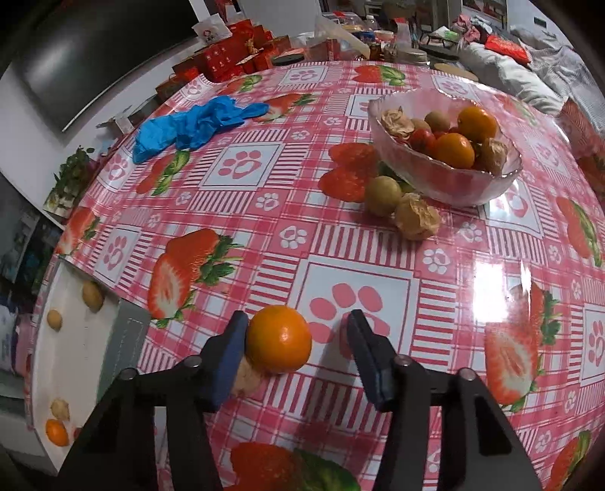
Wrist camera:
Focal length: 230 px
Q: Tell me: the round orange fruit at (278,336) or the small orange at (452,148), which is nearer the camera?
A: The round orange fruit
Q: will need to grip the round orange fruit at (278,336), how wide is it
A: ~3.2 centimeters
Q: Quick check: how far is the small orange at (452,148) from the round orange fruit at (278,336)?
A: ~16.6 centimeters
